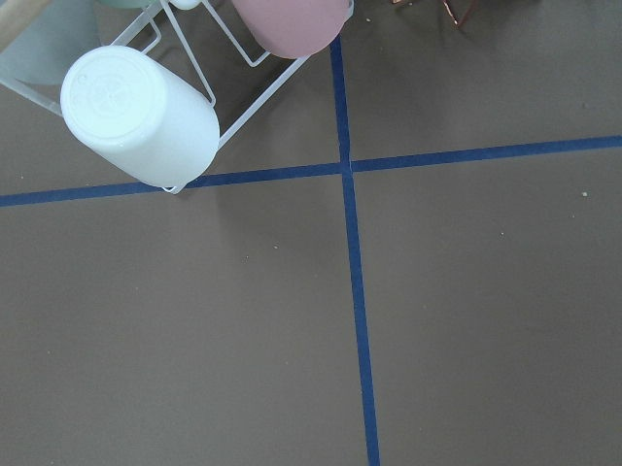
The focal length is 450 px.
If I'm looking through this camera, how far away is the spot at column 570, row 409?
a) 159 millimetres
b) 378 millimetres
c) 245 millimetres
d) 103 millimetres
b)

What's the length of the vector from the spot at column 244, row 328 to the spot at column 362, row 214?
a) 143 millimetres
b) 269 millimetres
a)

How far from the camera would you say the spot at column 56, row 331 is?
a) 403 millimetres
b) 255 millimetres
a)

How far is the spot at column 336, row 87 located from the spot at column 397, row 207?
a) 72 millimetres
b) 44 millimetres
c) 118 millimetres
c)

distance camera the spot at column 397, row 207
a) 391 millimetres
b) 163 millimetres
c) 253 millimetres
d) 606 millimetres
a)

